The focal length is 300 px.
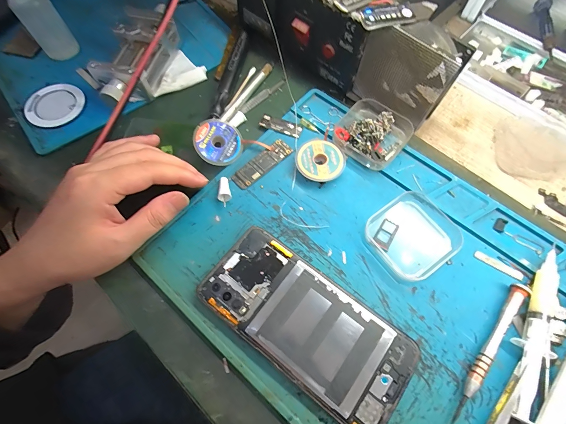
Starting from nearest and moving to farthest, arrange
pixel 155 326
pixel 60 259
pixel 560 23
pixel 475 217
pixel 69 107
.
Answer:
pixel 60 259, pixel 155 326, pixel 475 217, pixel 69 107, pixel 560 23

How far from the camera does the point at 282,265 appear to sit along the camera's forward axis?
0.24m

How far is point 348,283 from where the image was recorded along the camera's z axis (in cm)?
24.6

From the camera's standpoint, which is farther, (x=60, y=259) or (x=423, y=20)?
(x=423, y=20)

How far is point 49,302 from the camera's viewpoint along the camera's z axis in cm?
27.3

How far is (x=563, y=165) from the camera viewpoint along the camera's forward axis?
0.29 meters

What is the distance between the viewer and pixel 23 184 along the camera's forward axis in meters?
0.29

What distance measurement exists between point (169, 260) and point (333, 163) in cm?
16.5

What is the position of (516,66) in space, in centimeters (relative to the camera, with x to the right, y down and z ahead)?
(25.9, -16.2, 33.7)

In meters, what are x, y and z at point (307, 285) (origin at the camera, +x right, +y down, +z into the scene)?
(0.019, 0.057, 0.236)

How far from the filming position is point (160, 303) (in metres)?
0.24

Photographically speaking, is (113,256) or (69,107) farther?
(69,107)

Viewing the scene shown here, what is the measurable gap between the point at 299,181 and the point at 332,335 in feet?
0.44

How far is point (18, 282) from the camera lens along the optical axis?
21.6 cm

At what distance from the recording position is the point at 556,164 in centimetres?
28.8

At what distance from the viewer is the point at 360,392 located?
0.21 meters

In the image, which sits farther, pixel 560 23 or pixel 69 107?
pixel 560 23

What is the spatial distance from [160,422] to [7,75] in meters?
0.45

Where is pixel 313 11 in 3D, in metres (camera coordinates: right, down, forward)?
(0.027, -0.180, 0.272)

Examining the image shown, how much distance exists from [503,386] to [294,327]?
152mm

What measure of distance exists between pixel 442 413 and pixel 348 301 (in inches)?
3.77

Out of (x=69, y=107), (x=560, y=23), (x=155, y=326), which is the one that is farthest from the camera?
(x=560, y=23)

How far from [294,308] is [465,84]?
294 millimetres
